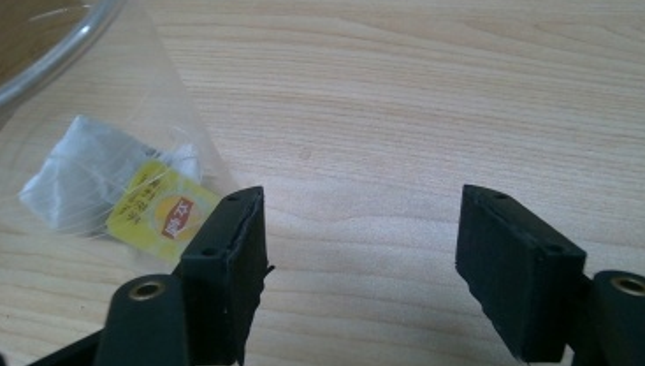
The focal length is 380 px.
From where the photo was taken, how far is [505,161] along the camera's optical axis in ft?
0.47

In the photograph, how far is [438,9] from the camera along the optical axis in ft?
0.62

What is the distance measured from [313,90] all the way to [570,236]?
118 mm

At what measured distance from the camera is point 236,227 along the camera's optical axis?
78 mm

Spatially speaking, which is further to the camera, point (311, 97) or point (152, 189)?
point (311, 97)

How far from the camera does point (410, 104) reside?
164 millimetres

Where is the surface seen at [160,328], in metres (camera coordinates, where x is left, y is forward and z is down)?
(0.023, 0.055, 0.021)

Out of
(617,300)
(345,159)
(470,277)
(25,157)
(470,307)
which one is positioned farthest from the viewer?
(25,157)

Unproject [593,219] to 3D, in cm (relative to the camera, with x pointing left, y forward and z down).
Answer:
(-9.2, 12.7, 1.2)

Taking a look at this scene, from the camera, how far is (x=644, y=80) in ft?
0.49

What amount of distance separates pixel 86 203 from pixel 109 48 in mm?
141

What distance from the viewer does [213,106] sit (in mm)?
182

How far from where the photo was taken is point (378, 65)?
178mm

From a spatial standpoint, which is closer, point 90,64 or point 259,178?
point 259,178

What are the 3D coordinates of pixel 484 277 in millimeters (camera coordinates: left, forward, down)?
(-36, 85, 21)

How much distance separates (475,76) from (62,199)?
0.16 meters

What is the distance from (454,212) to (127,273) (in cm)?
12.4

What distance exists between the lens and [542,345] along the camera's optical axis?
0.07m

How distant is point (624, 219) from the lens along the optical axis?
12.5 centimetres

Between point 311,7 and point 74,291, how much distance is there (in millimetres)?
173

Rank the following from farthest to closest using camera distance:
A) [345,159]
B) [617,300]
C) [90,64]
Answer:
[90,64] → [345,159] → [617,300]

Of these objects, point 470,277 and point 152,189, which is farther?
point 152,189

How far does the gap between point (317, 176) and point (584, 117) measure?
0.11 meters
